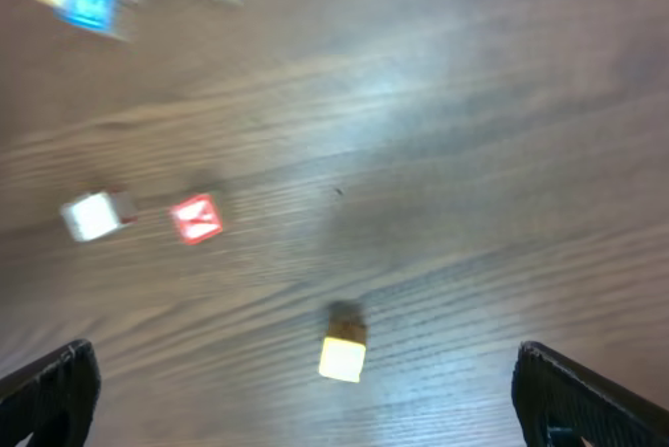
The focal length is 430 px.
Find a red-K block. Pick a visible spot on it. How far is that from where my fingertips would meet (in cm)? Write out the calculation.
Where the fingertips would meet: pixel (302, 364), depth ~ 9.5 cm
Red-K block: pixel (196, 216), depth ~ 31.4 cm
Forward = object depth - fingertip depth = 31.4 - 9.5 = 21.9 cm
Right of the fingertips ~ -7.8 cm
Down from the fingertips ~ -2.7 cm
Total distance = sqrt(forward**2 + right**2 + down**2) = sqrt(21.9**2 + (-7.8)**2 + (-2.7)**2) = 23.4 cm
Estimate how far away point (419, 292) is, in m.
0.324
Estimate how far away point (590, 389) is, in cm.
7.1
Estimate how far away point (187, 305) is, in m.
0.358
